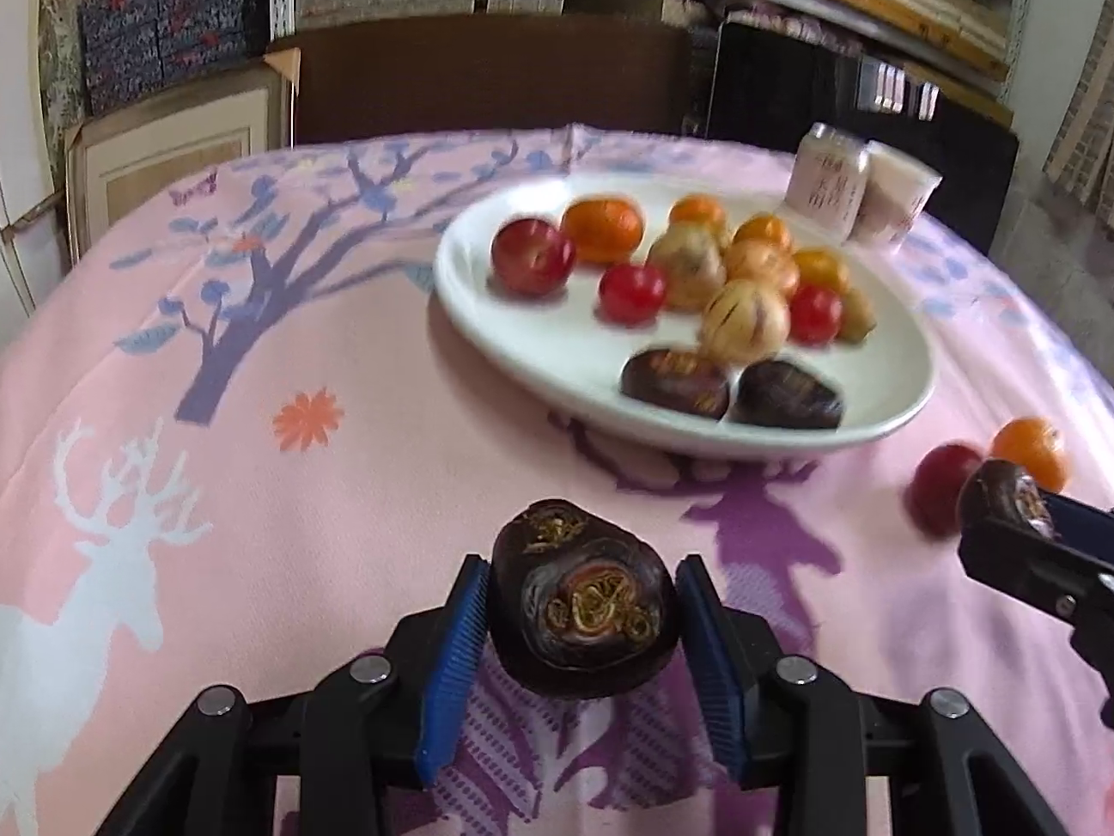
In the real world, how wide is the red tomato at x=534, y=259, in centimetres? around 4 cm
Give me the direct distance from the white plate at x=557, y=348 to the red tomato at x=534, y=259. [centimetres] around 4 cm
